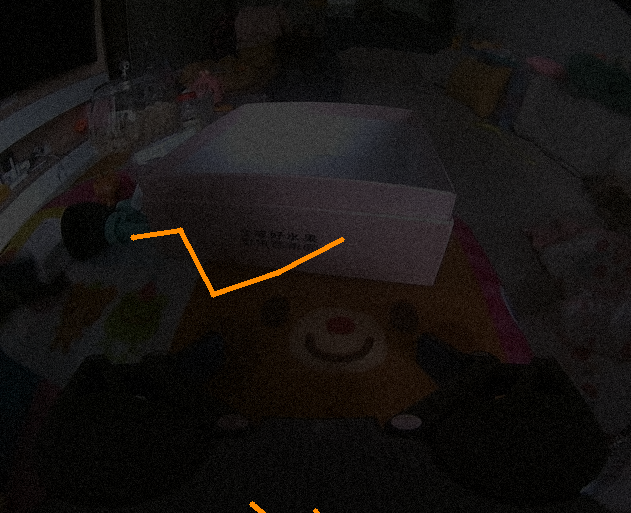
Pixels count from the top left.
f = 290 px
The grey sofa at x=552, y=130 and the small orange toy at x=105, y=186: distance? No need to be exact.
about 1144 millimetres
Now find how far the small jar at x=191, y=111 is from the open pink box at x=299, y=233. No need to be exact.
about 815 millimetres
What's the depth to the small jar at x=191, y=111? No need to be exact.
about 738 millimetres
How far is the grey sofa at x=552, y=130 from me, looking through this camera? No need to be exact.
about 668 millimetres
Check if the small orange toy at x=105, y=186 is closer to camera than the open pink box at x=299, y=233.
no
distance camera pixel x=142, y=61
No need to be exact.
about 2250 millimetres
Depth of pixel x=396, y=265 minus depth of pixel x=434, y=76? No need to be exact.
about -1344 millimetres
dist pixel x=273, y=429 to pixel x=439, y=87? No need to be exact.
about 1866 millimetres
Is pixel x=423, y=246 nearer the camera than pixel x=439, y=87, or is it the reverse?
pixel x=423, y=246
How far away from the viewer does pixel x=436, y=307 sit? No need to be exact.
about 171 millimetres
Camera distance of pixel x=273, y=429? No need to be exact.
about 54 millimetres
